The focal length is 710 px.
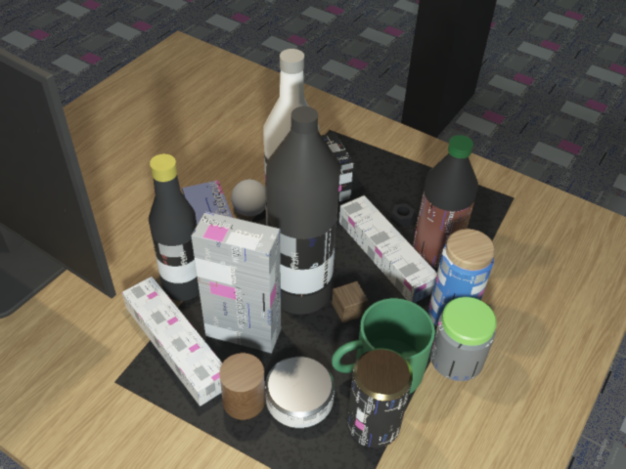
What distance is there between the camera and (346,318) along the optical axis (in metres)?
0.968

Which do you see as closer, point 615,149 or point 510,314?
point 510,314

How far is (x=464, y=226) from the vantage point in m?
0.975

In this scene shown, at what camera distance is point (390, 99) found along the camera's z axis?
2.845m

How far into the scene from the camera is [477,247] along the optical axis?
87.7cm

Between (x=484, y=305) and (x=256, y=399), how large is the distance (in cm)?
30.2

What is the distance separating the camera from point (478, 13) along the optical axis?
2.456 m

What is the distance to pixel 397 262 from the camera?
3.284ft

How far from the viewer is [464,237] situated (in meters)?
0.887

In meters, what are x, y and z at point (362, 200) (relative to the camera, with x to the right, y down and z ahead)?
(0.075, -0.051, 1.082)

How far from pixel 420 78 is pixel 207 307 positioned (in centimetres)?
181.9

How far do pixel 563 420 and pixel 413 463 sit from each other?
0.663 feet

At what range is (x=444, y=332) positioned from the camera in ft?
2.862

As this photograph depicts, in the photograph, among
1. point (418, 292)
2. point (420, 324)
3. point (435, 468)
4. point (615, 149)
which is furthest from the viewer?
point (615, 149)

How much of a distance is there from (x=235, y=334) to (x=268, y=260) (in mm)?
175

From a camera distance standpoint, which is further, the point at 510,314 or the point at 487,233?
the point at 487,233

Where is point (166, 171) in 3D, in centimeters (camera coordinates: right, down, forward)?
(-17.1, -7.4, 83.5)

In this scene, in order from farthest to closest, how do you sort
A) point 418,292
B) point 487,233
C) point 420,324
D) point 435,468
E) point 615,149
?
point 615,149
point 487,233
point 418,292
point 420,324
point 435,468

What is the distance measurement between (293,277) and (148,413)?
9.76 inches

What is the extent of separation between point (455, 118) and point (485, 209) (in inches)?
67.50

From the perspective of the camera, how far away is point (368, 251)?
3.452ft

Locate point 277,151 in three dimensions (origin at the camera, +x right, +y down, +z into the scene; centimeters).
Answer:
(-4.1, -9.5, 82.0)
